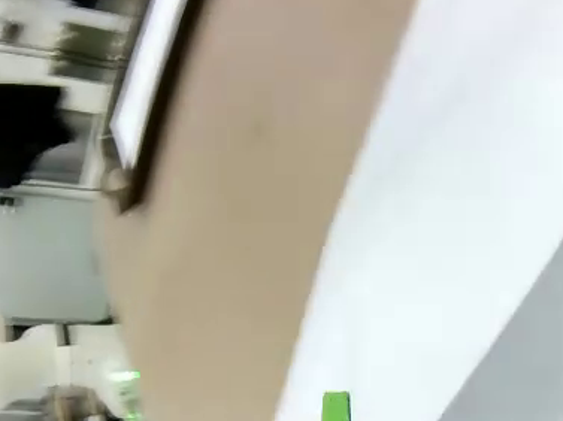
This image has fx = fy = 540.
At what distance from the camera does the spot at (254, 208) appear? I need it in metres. Looks like 0.392 m.
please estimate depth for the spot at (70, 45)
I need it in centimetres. Looks like 410.1 cm.
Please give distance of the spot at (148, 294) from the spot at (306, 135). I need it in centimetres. It comes to 34.5 cm.
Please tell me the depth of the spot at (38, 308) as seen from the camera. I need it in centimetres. Somewhere near 480.5 cm.
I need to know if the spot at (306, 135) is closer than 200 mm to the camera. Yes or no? No
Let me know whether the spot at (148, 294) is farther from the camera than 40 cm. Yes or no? Yes
